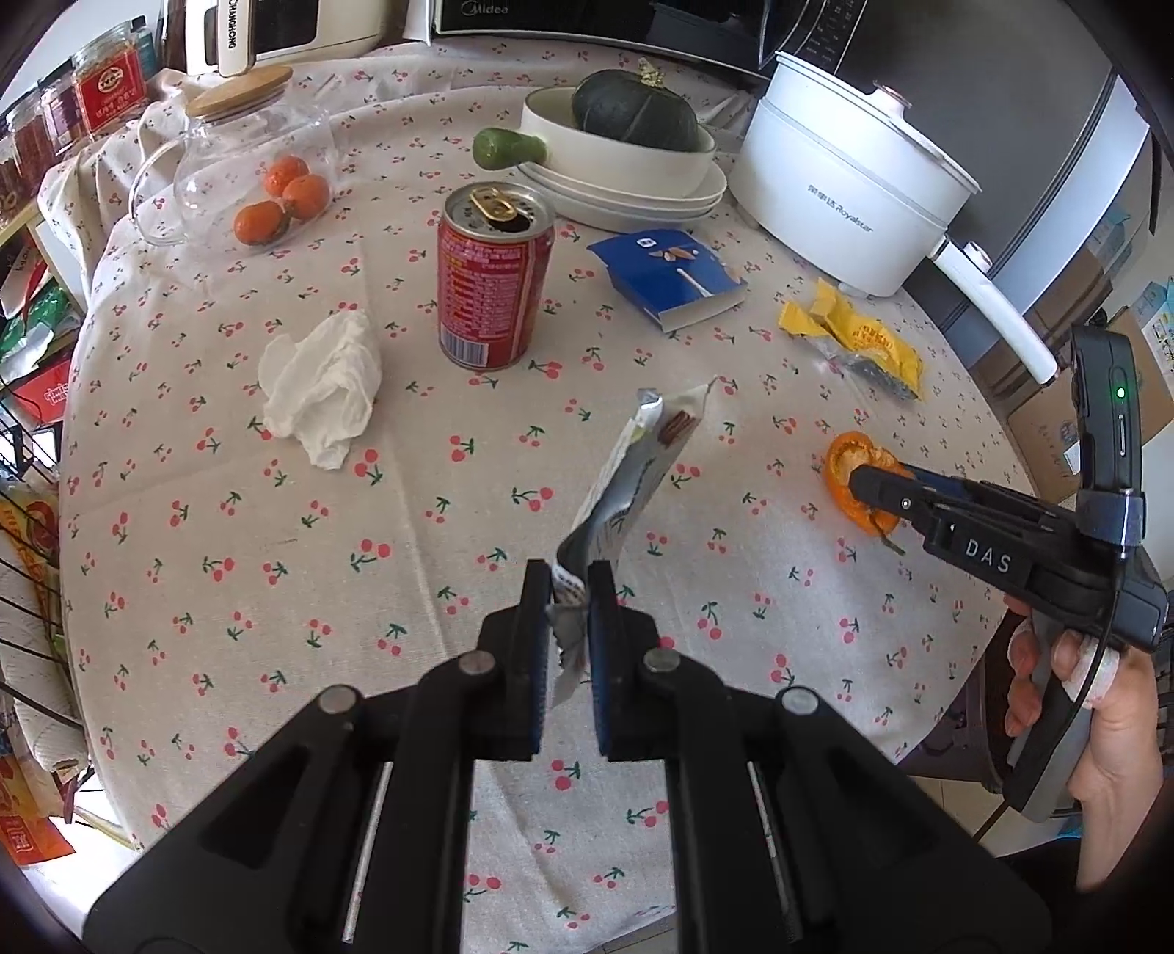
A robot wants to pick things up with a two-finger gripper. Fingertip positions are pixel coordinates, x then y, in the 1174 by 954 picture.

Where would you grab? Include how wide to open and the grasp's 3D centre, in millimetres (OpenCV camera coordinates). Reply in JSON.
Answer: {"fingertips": [[419, 256], [570, 263]], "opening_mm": 71, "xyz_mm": [-34, -94, 192]}

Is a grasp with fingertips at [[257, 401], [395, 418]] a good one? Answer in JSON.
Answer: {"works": true}

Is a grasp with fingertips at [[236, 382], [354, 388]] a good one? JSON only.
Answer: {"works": false, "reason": "finger_hits_object"}

